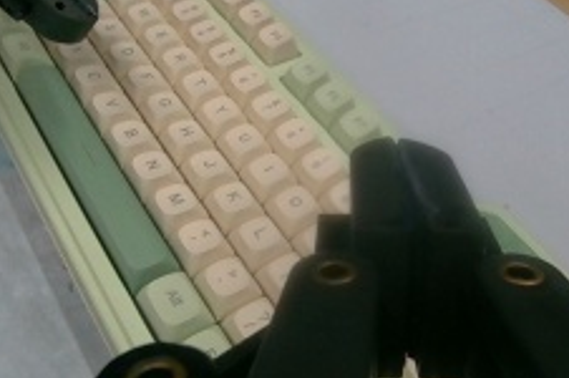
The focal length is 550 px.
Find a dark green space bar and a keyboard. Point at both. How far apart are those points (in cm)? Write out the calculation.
Dark green space bar: pixel (134, 245), depth: about 18.8 cm
Keyboard: pixel (185, 124), depth: about 22.6 cm
Offset across the image: about 4.5 cm
Depth offset = 22.6 - 18.8 = 3.8 cm
Total distance = sqrt(offset across the image^2 + depth offset^2) = sqrt(4.5^2 + 3.8^2) = 5.9 cm
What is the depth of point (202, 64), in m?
0.256
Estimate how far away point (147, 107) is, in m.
0.229
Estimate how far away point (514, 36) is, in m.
0.391
